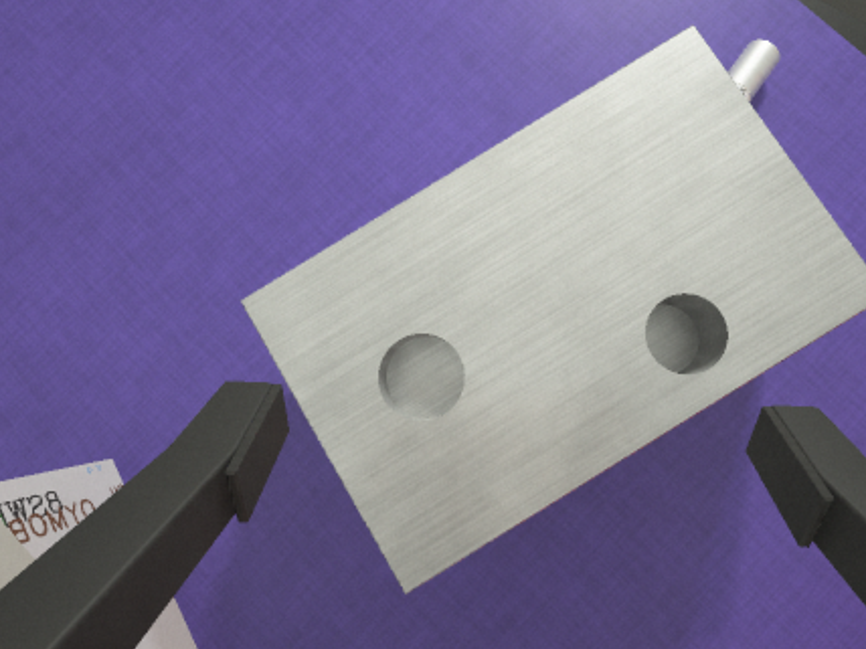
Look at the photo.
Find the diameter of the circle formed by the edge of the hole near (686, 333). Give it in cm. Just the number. 2.3
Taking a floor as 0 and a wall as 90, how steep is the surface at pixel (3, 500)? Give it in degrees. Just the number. 90
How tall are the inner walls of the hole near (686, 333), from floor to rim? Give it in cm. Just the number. 2.4
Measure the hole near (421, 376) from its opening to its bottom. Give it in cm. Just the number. 1.2
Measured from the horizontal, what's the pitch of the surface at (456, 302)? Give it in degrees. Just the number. 0
